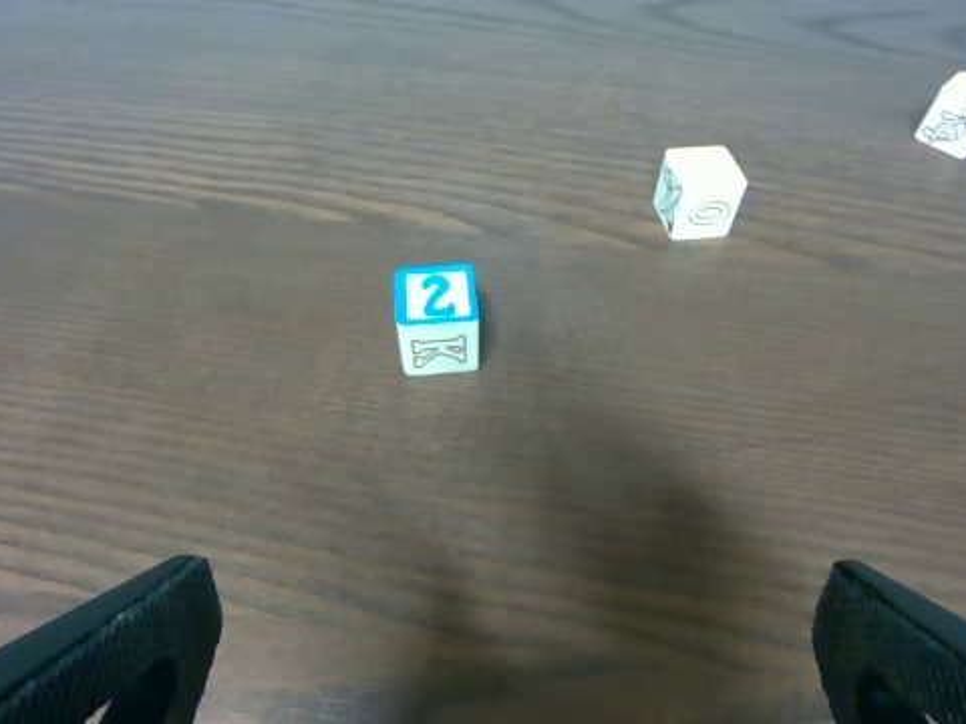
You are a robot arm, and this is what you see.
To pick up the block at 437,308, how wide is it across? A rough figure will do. Looks like 29 mm.
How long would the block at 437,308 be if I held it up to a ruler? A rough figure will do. Looks like 41 mm.
